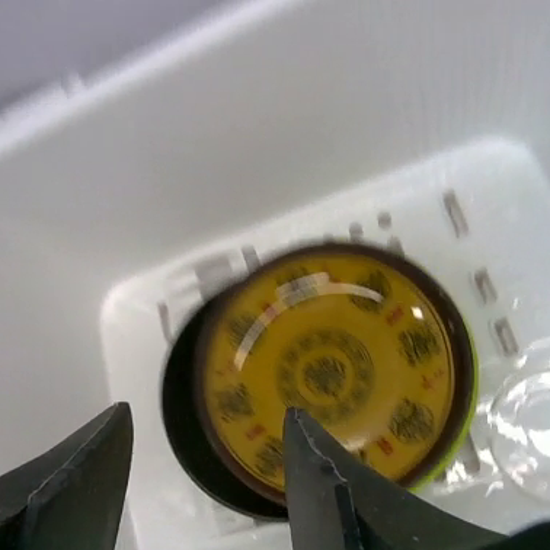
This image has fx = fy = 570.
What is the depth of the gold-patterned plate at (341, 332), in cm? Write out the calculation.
Physical span ≈ 15.2 cm
Opposite edges: (195, 386), (473, 352)
Span in the image = √((473 - 195)² + (386 - 352)²) = 280 px
Distance from the camera = focal length · physical span / span in the image = 570 · 15.2 / 280 = 30.9 cm
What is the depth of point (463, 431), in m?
0.281
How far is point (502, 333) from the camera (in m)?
0.323
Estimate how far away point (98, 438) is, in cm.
11.6
